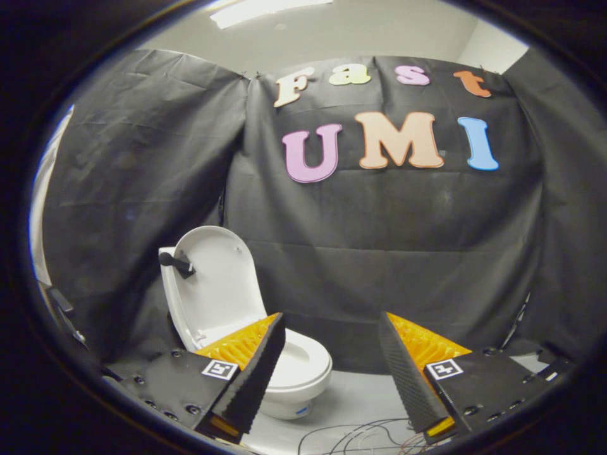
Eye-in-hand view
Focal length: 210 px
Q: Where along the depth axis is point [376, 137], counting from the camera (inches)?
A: approximately 29.2 inches
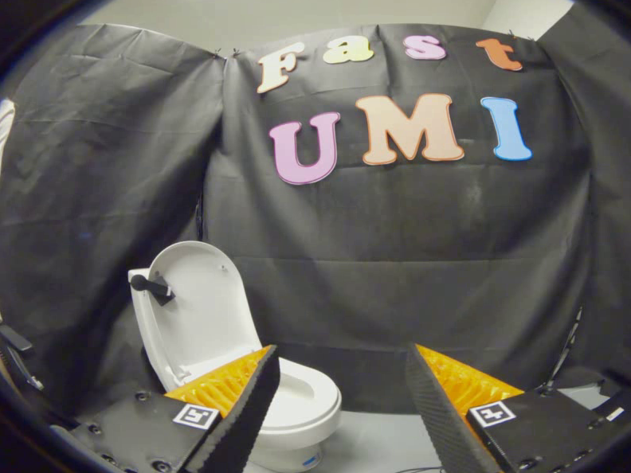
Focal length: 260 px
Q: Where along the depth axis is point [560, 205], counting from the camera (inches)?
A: approximately 23.6 inches
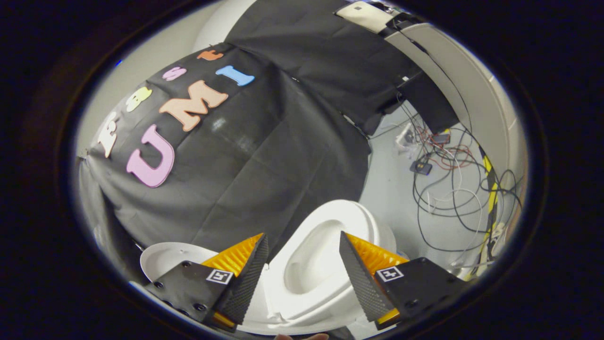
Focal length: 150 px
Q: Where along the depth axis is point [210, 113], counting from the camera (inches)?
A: approximately 25.1 inches
